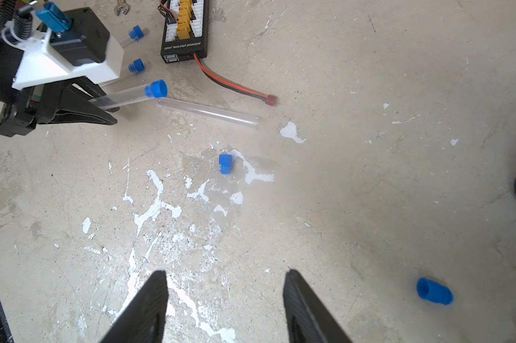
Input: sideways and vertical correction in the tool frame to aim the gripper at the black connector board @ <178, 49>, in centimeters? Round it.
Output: Shift 7 cm left and 5 cm up.
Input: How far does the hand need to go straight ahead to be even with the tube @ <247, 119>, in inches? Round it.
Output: 9 in from the fingertips.
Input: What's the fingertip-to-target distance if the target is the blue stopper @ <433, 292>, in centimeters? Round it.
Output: I'd put it at 21 cm.
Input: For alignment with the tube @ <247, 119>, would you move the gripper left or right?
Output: The tube @ <247, 119>? right.
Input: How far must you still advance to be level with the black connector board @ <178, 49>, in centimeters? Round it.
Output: Something like 31 cm.
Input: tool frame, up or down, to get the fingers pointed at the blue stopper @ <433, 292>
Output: Go down.
